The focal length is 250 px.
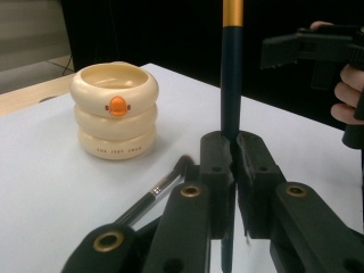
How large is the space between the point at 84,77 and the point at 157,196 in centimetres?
16.5

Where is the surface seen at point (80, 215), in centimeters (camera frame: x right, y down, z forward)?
(-10.1, 8.0, 25.8)

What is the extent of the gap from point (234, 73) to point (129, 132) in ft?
0.763

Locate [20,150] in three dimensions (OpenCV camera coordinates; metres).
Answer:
(-0.199, 0.018, 0.326)

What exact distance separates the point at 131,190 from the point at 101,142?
0.227ft

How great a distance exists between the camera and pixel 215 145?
3.22 inches

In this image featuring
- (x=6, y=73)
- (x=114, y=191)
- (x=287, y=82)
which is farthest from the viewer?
(x=6, y=73)

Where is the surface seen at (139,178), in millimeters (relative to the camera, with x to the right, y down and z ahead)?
(-51, 51, 308)

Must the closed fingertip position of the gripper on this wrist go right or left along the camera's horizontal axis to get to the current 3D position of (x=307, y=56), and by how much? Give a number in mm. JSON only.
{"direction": "right", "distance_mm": 90}

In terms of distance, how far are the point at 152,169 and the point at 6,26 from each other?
1.468m

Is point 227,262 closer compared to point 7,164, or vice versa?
point 227,262

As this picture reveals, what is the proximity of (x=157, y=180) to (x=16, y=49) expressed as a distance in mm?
1509

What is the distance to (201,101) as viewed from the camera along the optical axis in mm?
488

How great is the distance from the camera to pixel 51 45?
5.190 feet

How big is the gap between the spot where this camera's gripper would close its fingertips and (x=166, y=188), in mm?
189

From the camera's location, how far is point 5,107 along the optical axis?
436mm

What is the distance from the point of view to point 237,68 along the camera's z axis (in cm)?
8.3

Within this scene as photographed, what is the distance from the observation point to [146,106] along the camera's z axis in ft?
0.977

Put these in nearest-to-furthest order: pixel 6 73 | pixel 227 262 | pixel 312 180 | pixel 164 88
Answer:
pixel 227 262 < pixel 312 180 < pixel 164 88 < pixel 6 73

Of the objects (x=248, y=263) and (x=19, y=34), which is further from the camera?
(x=19, y=34)

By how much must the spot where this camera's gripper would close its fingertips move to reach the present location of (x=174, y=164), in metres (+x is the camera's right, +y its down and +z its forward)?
(-0.030, 0.030, 0.222)

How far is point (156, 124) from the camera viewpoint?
40.7cm

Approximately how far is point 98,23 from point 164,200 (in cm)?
125.5

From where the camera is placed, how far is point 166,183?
290 millimetres

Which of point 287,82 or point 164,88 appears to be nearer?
point 164,88

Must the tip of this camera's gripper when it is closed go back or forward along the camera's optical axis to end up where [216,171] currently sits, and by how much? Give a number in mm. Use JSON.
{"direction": "back", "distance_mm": 42}

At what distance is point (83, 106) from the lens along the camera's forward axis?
286 millimetres
